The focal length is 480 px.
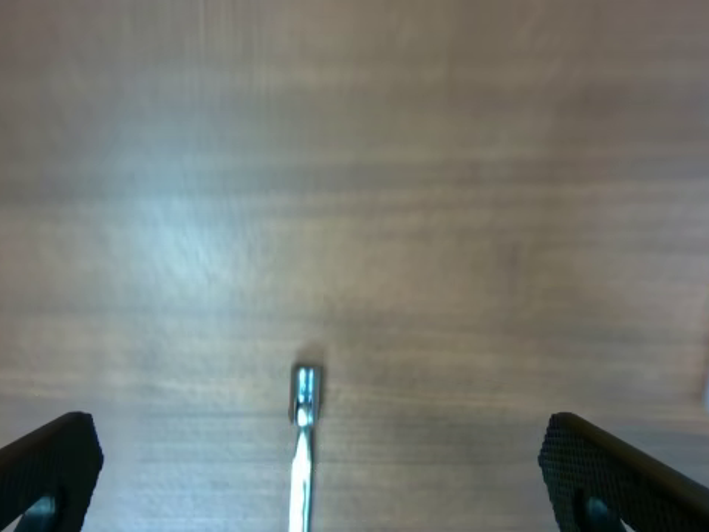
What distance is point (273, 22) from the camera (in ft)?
0.902

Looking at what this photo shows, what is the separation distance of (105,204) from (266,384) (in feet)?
0.468

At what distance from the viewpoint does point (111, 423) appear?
0.904 ft

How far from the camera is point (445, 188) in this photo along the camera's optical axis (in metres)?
0.279

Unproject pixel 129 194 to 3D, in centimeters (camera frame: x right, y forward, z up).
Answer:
(-13.3, 27.5, 4.2)

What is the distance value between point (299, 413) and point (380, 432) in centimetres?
4.9

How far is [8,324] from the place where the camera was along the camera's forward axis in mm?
274

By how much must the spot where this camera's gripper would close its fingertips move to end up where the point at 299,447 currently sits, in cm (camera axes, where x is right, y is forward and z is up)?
(-2.5, 18.1, -7.1)

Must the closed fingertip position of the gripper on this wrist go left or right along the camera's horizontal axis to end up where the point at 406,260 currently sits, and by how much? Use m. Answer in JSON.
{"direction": "right", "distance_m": 0.037}

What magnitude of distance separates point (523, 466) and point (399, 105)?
8.68 inches

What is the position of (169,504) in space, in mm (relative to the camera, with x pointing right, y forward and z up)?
(-111, 277, -142)

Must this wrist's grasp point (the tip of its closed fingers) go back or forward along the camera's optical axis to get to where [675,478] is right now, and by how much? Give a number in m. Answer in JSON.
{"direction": "back", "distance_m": 0.026}

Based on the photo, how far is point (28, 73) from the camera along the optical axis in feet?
0.890

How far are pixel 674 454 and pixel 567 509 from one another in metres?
0.253

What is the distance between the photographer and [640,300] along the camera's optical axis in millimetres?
284

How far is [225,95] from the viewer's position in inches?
10.81

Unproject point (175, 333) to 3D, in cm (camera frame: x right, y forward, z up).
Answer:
(-10.6, 27.6, -4.0)

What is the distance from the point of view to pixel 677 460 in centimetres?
28.6

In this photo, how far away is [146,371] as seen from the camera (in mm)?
276

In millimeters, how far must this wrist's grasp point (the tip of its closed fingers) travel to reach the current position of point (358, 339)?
185

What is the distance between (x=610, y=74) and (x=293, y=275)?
0.705 feet

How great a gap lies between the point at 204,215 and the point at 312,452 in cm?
15.3
